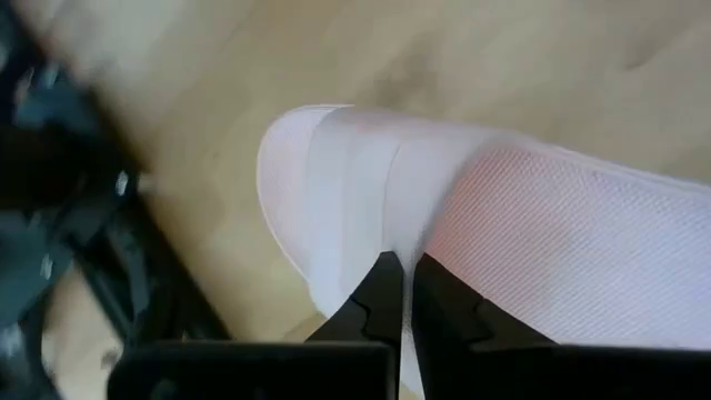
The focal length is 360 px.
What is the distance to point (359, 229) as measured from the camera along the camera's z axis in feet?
0.458

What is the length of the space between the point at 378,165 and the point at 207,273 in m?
0.196

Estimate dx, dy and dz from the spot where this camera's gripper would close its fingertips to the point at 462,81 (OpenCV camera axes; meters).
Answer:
(0.052, -0.092, 0.105)

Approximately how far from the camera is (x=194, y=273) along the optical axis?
0.273 metres

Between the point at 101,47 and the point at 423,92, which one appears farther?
the point at 101,47

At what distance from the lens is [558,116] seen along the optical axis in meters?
0.202

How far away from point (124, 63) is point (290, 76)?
5.69 inches

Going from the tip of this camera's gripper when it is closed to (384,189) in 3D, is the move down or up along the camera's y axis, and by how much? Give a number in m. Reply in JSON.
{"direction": "up", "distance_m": 0.024}

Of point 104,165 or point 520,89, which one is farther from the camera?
point 104,165

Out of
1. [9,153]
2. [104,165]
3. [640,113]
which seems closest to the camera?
[640,113]

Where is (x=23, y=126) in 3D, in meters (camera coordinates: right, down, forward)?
(-0.219, -0.051, 0.233)

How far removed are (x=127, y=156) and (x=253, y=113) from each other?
0.112 m

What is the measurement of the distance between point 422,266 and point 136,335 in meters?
0.213

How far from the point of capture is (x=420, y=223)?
0.334 feet

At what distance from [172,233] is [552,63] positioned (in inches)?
11.15

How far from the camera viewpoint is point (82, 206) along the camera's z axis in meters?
0.270

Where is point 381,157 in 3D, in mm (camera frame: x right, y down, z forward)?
(8, -17, 132)

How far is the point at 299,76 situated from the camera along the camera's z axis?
0.795 ft

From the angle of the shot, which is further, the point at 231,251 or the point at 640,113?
the point at 231,251

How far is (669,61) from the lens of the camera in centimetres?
18.7

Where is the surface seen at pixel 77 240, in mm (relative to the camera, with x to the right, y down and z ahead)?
(-216, 28, 272)

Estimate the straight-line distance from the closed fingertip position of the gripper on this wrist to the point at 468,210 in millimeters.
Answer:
47

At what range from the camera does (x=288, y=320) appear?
255mm

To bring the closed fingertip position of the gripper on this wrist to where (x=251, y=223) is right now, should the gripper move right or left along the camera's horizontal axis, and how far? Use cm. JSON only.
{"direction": "left", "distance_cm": 8.7}

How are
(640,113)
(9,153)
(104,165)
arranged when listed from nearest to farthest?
1. (640,113)
2. (9,153)
3. (104,165)

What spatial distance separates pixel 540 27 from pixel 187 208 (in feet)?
0.868

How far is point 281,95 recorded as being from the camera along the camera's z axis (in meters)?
0.246
